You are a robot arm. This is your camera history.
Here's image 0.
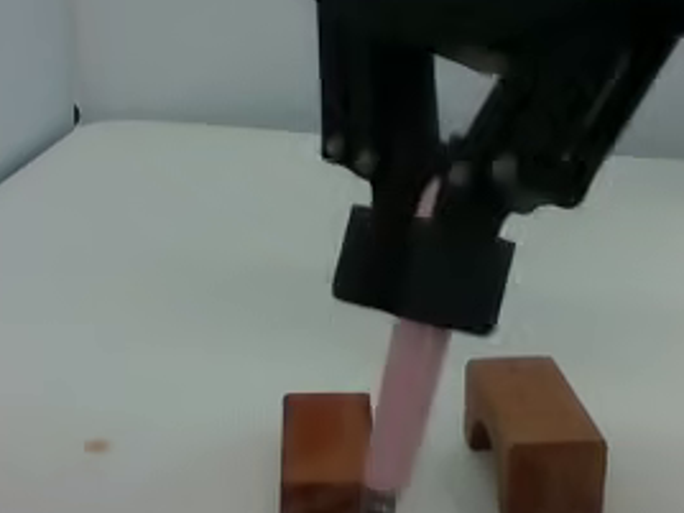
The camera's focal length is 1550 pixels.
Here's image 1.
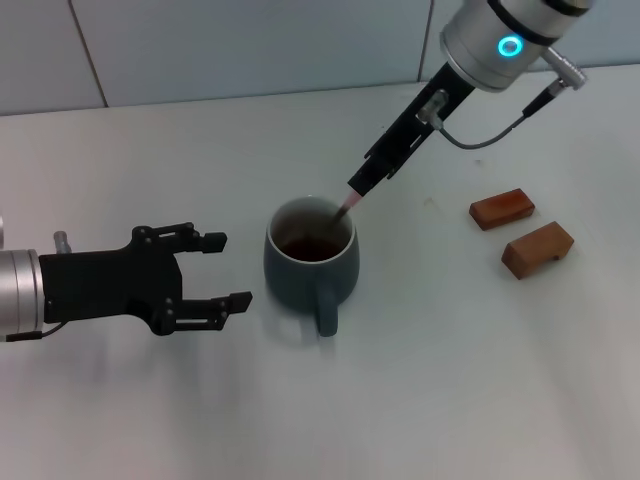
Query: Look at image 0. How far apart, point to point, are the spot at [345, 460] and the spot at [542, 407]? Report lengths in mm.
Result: About 64 millimeters.
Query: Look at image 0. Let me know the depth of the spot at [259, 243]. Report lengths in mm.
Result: About 700 millimeters.
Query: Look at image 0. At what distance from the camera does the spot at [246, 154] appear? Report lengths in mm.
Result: About 826 millimeters.
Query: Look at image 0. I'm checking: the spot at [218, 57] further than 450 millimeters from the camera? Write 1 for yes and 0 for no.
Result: 1
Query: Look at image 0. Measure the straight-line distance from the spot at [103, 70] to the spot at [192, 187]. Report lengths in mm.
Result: About 143 millimeters.
